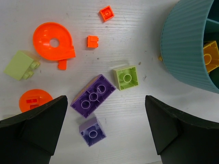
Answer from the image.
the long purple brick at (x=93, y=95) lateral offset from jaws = Left by 2.0 centimeters
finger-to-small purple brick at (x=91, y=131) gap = 8.9 centimeters
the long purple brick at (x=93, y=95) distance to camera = 20.1 centimeters
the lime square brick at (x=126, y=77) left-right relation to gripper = Right
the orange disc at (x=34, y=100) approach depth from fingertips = 1.5 centimeters
